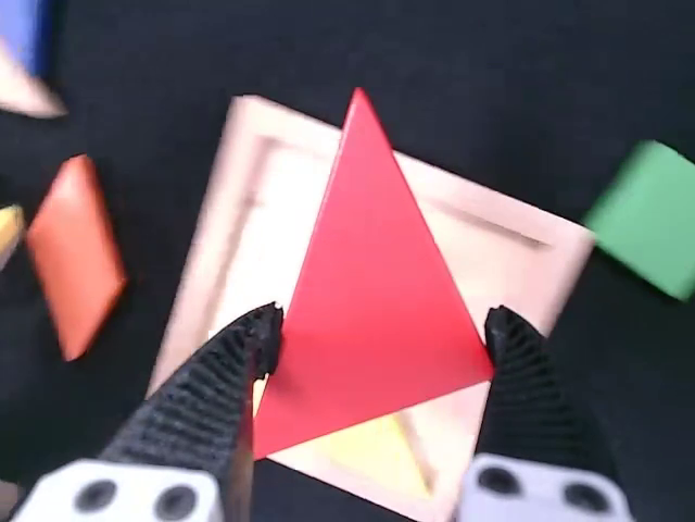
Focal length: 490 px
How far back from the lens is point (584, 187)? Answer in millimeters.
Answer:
approx. 165 mm
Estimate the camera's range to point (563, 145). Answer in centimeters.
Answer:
approx. 16.3 cm
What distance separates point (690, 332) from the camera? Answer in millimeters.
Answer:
approx. 170 mm
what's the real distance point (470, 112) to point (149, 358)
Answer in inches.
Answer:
approx. 5.8 in
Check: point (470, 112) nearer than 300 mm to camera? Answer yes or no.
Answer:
yes
